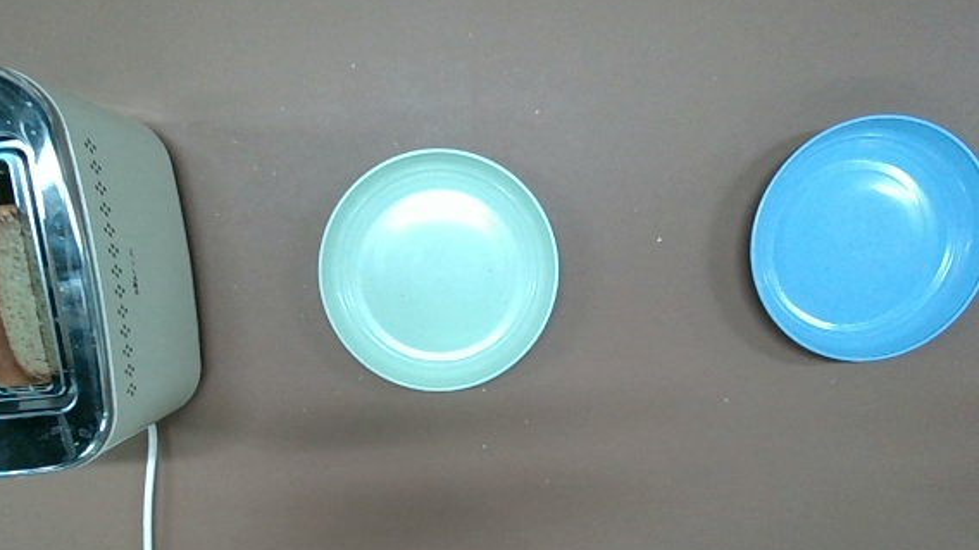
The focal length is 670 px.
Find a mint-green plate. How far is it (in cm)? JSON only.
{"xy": [436, 247], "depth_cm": 56.9}
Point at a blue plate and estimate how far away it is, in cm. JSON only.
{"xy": [862, 250], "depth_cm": 56.2}
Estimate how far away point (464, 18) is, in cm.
54.2
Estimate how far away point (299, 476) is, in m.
0.61
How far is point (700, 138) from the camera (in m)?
0.56
